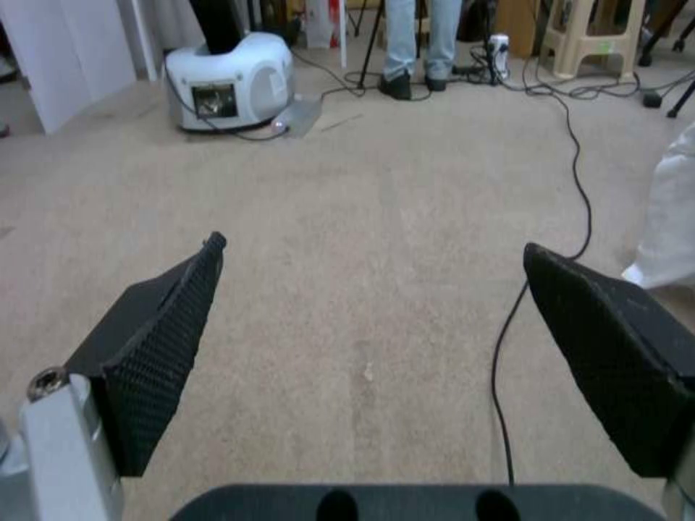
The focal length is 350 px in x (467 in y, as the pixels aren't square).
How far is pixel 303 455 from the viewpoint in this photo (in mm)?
535

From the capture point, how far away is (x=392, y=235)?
3.050 feet

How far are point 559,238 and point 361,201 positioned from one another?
527 millimetres

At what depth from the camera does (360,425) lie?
22.17 inches

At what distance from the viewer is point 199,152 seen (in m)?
1.384

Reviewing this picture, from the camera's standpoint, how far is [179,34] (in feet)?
8.484

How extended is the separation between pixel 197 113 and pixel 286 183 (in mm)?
563

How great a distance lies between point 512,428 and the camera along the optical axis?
0.542m

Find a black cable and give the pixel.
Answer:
[588,215]

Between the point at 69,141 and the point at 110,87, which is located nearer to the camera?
the point at 69,141

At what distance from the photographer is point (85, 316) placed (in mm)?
774

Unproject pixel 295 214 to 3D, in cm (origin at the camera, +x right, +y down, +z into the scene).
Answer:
(-15.8, -10.8, 103.2)

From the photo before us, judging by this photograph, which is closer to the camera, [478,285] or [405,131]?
[478,285]

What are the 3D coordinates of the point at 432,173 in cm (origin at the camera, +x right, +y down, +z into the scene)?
(27.3, -22.4, 116.9)

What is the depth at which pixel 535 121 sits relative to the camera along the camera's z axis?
144.4cm

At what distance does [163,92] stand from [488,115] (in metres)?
1.753

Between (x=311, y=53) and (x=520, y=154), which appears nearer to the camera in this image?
(x=520, y=154)

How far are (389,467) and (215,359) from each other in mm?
360
